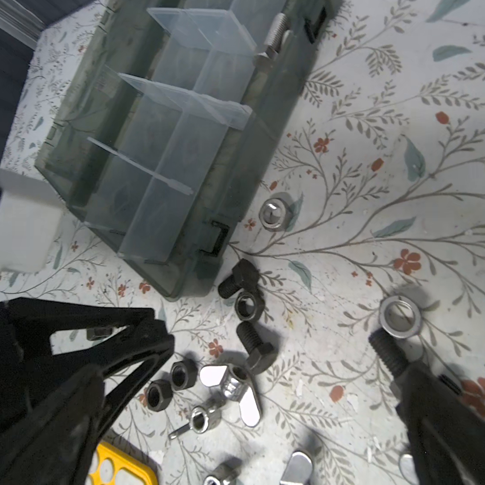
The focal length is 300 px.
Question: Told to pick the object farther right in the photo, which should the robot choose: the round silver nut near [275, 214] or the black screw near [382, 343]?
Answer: the black screw

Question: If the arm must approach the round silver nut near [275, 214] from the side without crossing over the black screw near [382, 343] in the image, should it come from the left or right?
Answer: left

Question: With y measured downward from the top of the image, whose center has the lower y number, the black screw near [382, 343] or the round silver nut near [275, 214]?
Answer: the round silver nut

